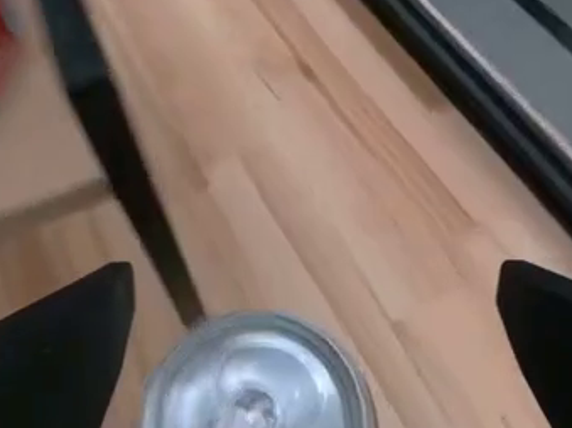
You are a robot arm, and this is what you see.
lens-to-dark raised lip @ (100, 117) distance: 12.0 centimetres
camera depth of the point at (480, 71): 33.0 centimetres
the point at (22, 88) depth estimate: 15.7 centimetres
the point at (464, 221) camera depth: 29.9 centimetres
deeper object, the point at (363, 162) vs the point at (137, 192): the point at (363, 162)
